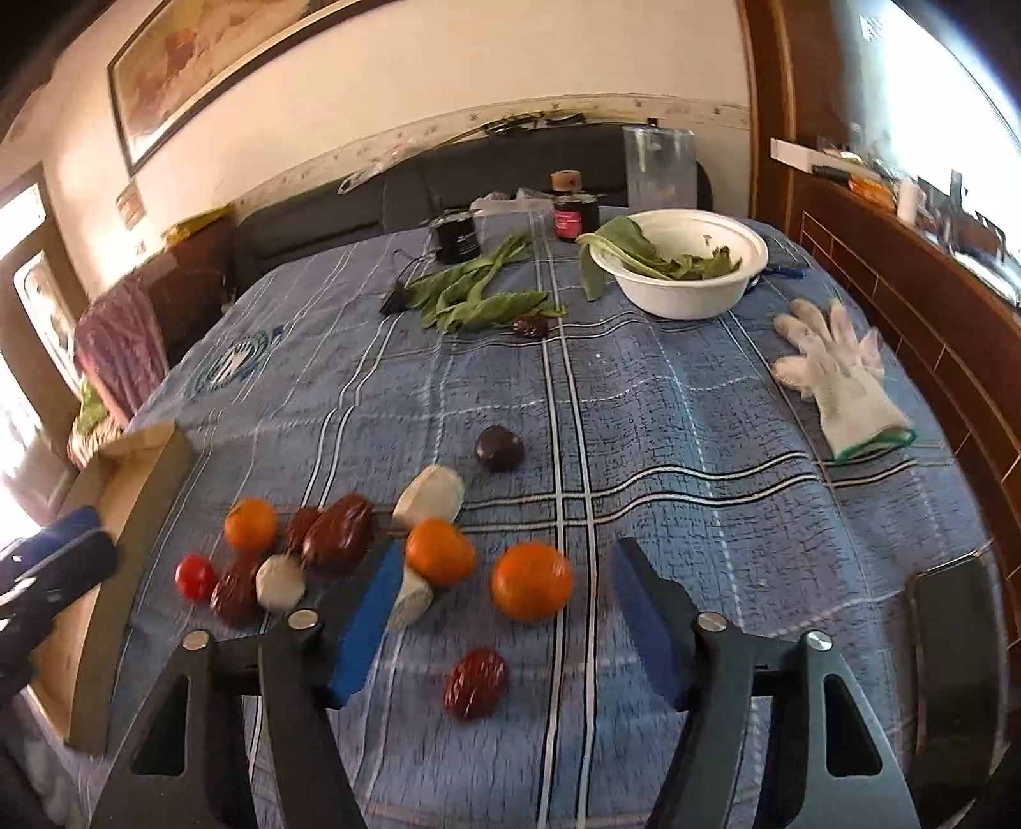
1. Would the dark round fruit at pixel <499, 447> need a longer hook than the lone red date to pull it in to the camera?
Yes
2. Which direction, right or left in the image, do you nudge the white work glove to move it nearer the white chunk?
Left
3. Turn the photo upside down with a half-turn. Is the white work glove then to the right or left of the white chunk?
Left
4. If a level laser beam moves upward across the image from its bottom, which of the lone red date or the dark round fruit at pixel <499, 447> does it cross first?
The lone red date
